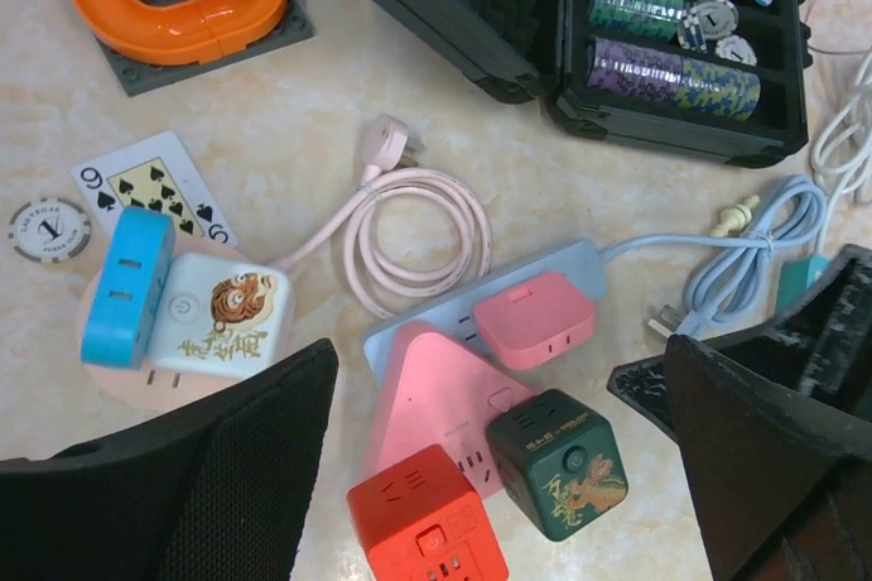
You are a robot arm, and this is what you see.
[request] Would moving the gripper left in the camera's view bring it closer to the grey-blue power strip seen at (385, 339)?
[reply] yes
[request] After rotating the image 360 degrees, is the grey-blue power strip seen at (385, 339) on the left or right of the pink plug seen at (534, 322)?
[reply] left
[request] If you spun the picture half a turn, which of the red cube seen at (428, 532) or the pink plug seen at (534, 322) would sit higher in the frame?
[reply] the red cube
